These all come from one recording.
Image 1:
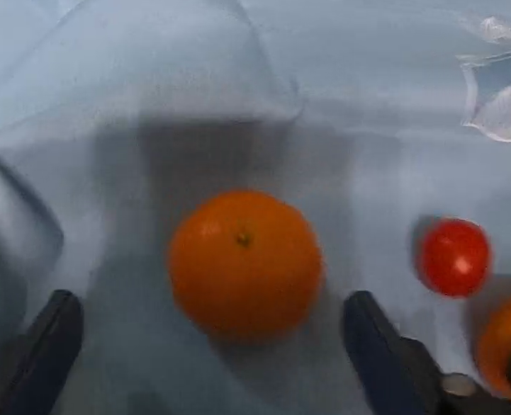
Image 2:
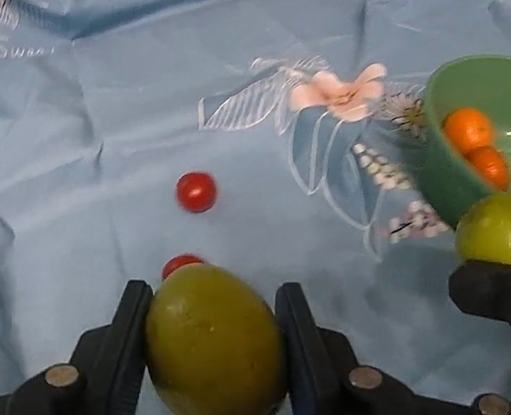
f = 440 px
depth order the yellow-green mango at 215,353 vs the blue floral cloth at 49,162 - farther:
The blue floral cloth.
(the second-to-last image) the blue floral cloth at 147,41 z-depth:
15.3 centimetres.
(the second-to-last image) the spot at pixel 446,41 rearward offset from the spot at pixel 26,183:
9.2 centimetres.
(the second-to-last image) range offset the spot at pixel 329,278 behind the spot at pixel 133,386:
2.8 centimetres.
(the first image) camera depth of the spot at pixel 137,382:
12.4 centimetres.
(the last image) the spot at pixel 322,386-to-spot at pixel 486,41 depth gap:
42.3 centimetres.
